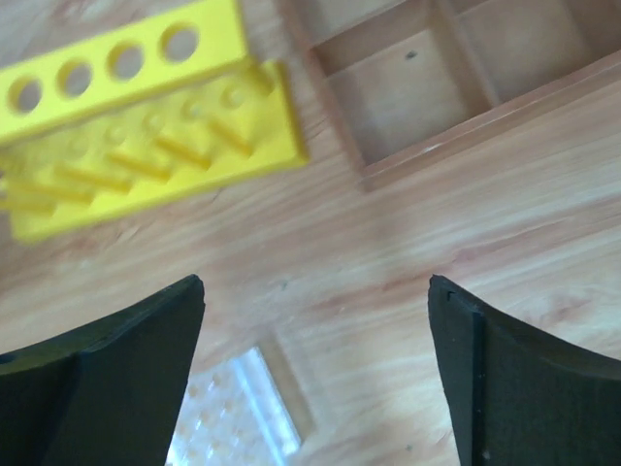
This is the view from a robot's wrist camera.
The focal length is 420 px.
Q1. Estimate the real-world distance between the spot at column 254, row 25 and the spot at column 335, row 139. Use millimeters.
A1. ~108mm

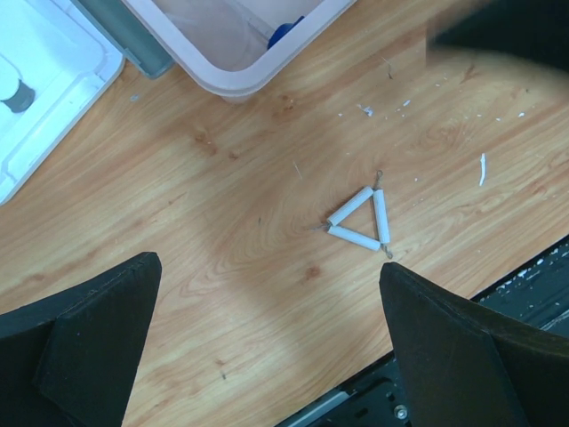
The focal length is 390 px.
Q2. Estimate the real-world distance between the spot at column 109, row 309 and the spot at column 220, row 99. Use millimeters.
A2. ~309mm

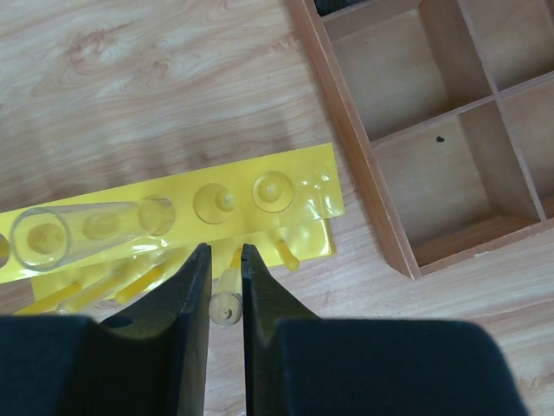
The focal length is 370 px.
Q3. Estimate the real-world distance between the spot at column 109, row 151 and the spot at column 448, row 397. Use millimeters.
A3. ~293mm

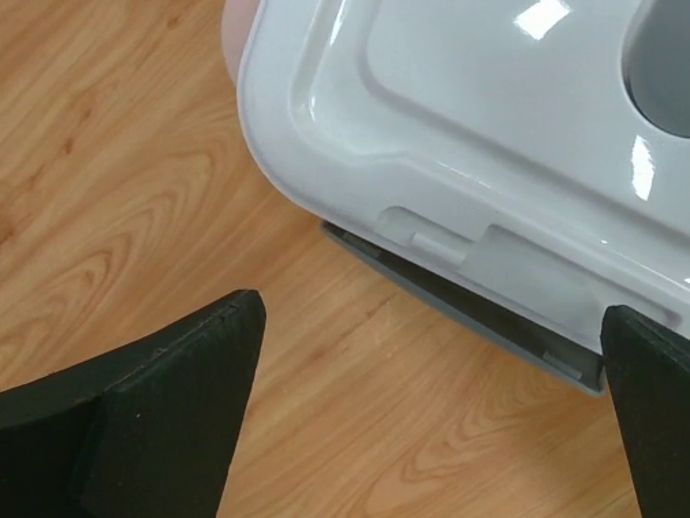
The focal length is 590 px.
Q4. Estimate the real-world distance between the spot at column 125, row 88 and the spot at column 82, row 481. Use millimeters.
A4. ~316mm

